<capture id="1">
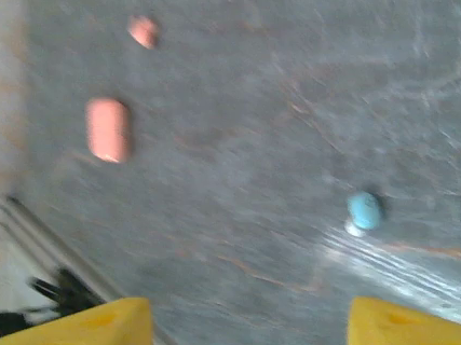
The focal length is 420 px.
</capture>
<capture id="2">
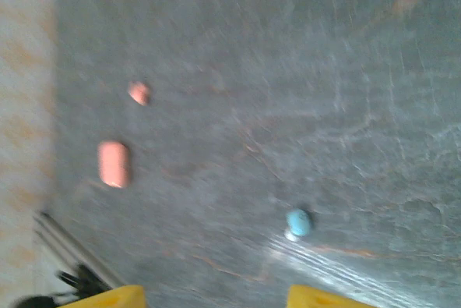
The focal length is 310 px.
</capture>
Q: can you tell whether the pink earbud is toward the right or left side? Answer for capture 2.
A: left
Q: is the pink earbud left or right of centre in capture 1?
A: left
